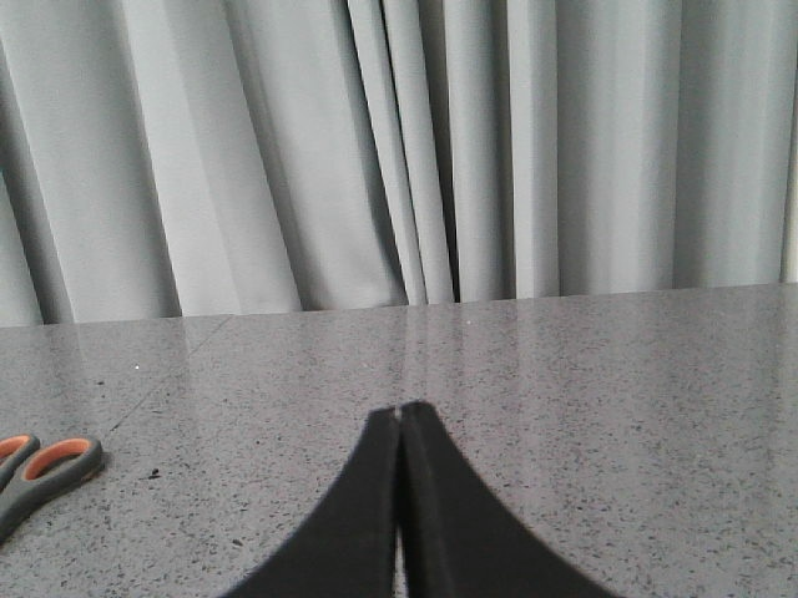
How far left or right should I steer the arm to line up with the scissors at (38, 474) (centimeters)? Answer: Left 21.0 centimeters
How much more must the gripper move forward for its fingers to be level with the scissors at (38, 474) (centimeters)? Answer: Approximately 20.1 centimeters
